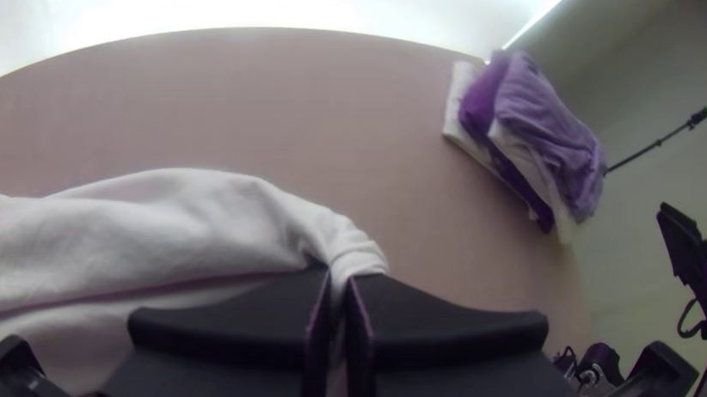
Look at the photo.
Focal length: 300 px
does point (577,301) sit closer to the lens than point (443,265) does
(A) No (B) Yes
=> (A)
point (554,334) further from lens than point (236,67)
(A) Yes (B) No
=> (A)
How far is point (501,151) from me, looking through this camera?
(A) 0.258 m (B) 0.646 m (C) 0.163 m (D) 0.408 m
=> (D)
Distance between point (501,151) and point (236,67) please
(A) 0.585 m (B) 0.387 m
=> (B)
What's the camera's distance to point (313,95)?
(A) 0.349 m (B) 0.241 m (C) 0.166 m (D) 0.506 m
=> (A)
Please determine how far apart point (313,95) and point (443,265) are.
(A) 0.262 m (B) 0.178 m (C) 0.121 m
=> (A)
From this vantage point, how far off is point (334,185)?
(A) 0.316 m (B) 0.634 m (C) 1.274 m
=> (A)
